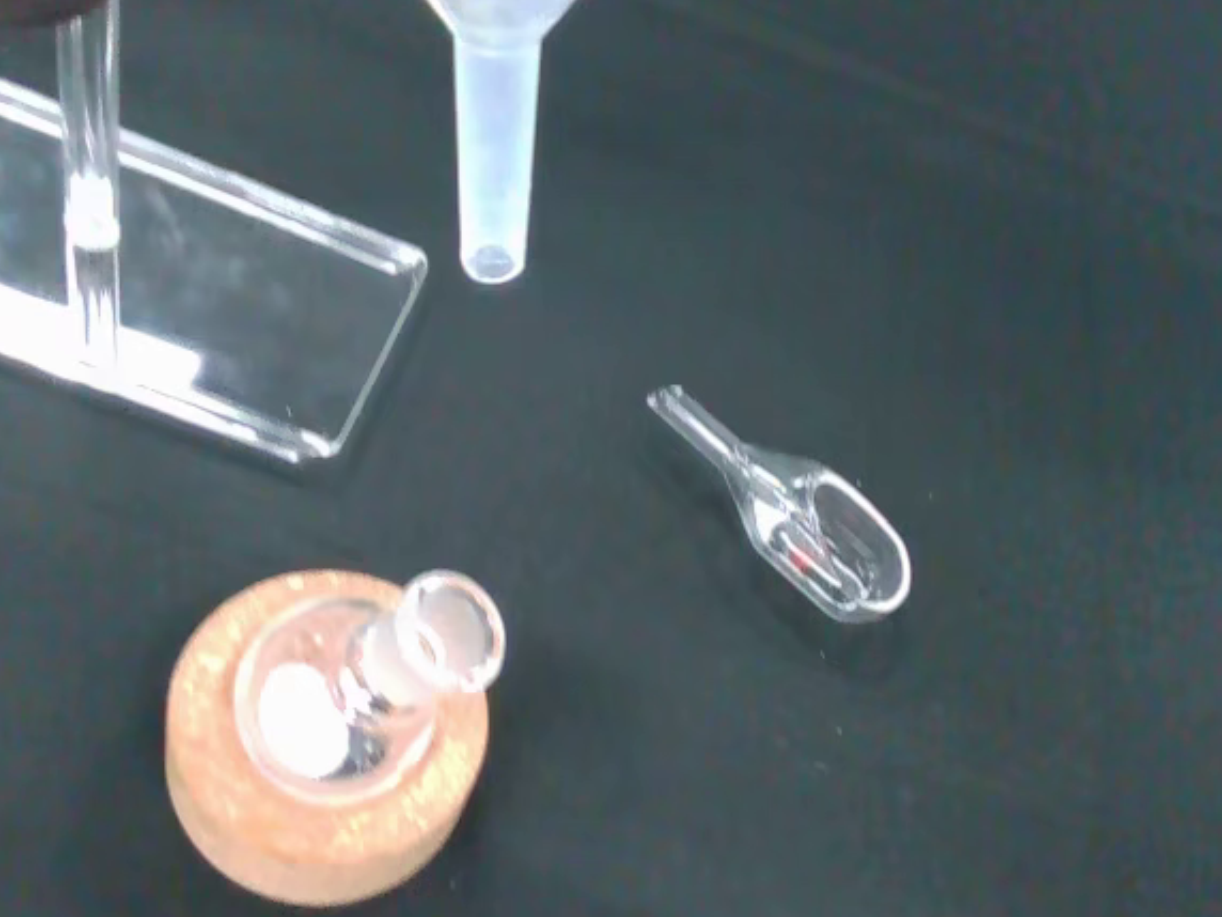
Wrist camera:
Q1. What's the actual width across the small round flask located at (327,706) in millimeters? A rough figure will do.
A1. 77 mm.

